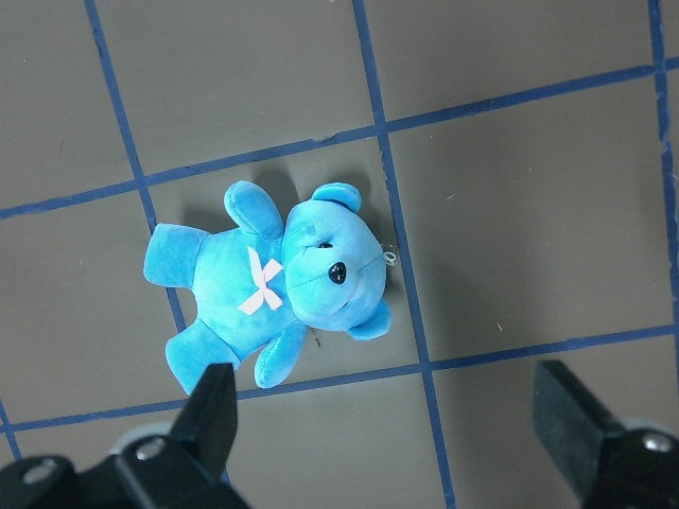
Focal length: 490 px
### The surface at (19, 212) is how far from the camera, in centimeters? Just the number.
49.6

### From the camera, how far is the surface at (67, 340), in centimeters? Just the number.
51.2

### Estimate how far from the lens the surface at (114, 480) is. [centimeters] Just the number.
10.1

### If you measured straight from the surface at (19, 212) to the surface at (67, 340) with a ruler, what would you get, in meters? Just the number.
0.140

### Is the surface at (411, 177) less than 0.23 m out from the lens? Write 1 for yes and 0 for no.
0

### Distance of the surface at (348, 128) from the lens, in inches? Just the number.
17.7

